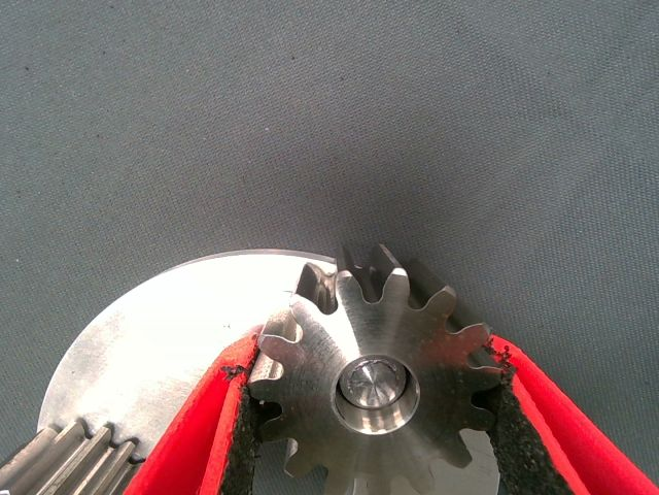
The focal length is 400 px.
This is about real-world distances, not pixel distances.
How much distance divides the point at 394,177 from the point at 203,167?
5.3 cm

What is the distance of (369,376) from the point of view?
77 mm

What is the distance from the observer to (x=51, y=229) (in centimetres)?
11.0

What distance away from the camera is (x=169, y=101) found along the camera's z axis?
0.105m

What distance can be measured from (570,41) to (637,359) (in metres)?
0.096

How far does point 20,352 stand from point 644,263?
7.32 inches

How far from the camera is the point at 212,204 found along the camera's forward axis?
110 mm

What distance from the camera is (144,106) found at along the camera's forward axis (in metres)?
0.105

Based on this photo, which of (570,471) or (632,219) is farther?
(632,219)

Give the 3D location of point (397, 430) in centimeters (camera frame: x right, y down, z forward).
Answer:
(1.2, 3.6, 7.5)

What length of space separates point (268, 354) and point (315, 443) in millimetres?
20

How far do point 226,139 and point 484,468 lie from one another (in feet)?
0.403

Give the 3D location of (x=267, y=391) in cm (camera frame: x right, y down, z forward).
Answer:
(-1.3, 2.8, 7.4)

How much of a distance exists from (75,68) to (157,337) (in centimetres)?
7.5

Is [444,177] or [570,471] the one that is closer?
[570,471]

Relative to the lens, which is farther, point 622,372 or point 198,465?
point 622,372

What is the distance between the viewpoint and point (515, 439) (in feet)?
0.236

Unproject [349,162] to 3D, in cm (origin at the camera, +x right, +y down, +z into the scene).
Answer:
(0.4, -2.2, 10.8)

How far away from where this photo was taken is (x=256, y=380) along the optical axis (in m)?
0.074

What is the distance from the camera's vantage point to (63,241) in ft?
0.363

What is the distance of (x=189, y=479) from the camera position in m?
0.063
